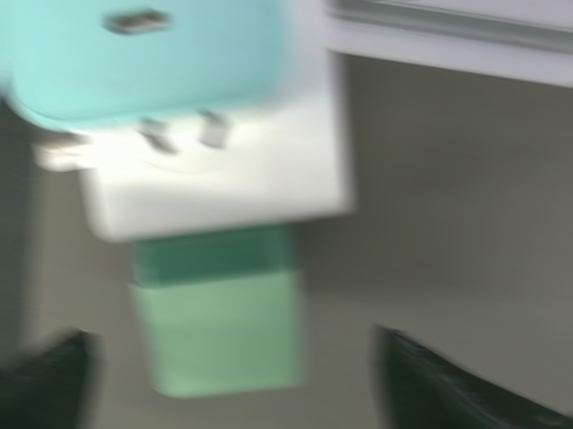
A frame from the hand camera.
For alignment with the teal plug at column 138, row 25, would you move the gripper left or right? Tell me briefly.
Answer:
Left for the teal plug at column 138, row 25.
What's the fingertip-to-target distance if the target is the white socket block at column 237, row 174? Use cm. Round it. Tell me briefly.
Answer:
Approximately 5 centimetres.
